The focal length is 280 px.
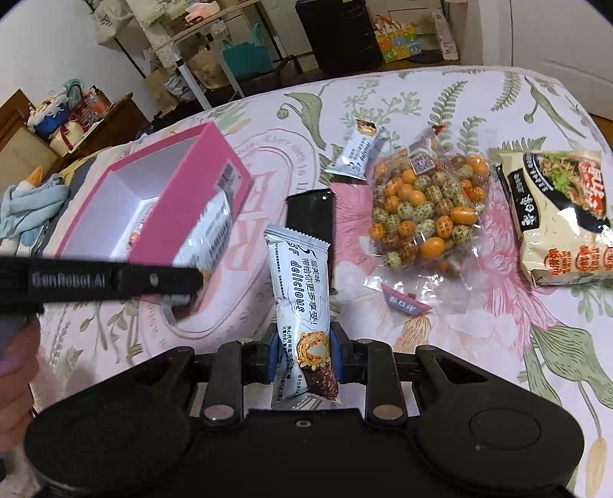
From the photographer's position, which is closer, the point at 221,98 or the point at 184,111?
the point at 221,98

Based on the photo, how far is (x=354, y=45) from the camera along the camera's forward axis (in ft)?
3.98

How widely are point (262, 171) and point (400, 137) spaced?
7.75 inches

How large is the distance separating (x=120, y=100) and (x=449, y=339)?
1.69 m

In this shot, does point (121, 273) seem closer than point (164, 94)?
Yes

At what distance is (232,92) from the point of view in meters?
1.30

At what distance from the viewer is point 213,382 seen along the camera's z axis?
0.228 ft

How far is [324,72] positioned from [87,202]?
153.4 centimetres

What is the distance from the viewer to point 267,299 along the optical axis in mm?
281

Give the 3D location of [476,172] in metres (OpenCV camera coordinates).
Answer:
(0.170, -0.091, 0.231)

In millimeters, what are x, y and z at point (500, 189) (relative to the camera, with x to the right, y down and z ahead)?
(210, -81, 243)

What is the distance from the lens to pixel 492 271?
0.690 feet

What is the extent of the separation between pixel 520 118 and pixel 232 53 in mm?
1494

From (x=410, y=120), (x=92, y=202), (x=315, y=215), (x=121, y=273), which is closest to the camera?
(x=121, y=273)

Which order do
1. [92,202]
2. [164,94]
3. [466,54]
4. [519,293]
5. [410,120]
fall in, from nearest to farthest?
[519,293] → [410,120] → [92,202] → [466,54] → [164,94]

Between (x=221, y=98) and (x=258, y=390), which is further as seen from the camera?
(x=221, y=98)

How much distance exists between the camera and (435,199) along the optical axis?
8.24 inches

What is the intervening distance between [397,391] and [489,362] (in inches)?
6.69

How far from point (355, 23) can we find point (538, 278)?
158.5cm

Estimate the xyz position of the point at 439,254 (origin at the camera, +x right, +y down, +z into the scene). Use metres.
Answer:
(0.105, -0.009, 0.203)

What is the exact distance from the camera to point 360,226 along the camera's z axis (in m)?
0.28

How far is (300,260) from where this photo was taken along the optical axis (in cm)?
14.4

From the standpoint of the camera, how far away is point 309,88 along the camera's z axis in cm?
49.6
